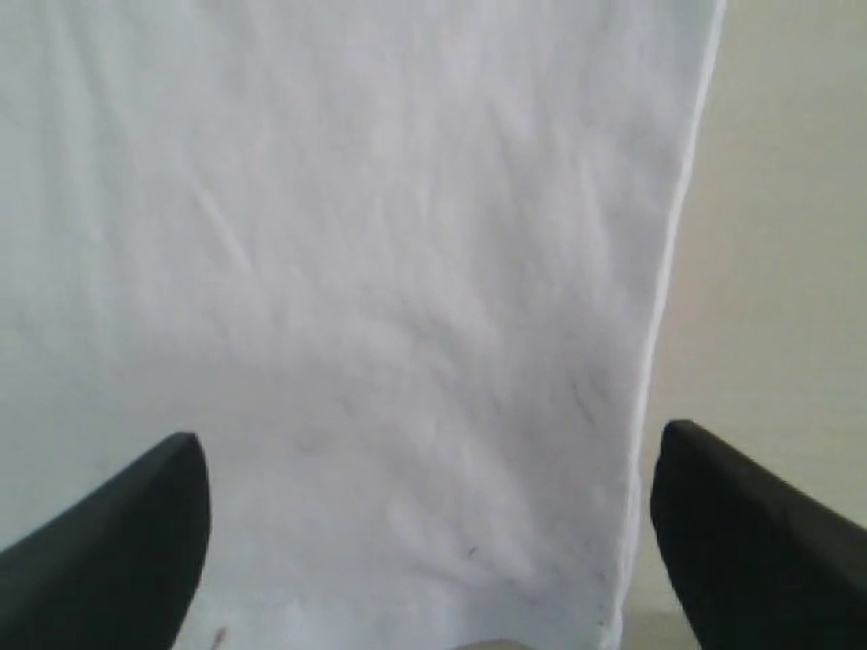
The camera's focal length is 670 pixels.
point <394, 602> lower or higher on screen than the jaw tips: lower
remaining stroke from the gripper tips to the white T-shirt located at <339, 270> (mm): 37
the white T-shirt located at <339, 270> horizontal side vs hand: left
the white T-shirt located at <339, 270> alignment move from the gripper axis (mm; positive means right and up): -21, 28
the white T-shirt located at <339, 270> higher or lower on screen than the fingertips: higher
